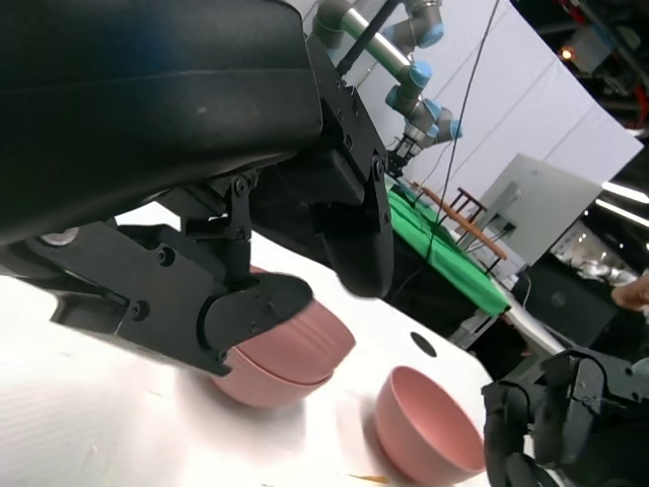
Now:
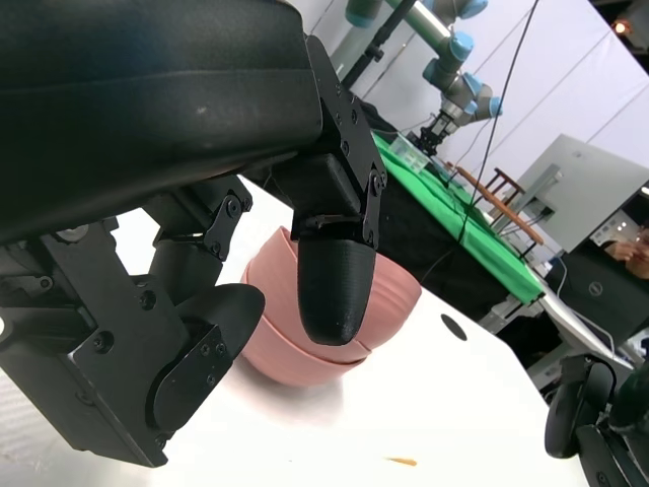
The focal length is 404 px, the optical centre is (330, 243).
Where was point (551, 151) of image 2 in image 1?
[509, 170]
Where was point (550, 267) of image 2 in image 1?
[516, 280]
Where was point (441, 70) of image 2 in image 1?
[403, 96]
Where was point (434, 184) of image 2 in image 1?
[401, 205]
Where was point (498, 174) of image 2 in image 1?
[461, 193]
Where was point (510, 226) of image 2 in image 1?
[475, 243]
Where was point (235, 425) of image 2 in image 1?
[203, 450]
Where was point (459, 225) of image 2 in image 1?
[426, 244]
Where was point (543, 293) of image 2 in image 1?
[509, 306]
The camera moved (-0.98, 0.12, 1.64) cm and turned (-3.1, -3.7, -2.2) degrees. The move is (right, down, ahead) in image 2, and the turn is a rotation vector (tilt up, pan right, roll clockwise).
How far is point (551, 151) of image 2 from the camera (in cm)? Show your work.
Same point in image 1: (509, 170)
Lens distortion: small
Without the rotation = (509, 170) rotated by (3.1, 3.7, 2.2) degrees = (547, 152)
Parallax in x = 547 - 551 = -4 px, too small to triangulate
Depth ~ 165.4 cm
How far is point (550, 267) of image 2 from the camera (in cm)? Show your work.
Same point in image 1: (516, 280)
Lens distortion: small
Without the rotation = (516, 280) rotated by (3.1, 3.7, 2.2) degrees = (547, 267)
Parallax in x = 547 - 550 = -3 px, too small to triangulate
Depth ~ 152.0 cm
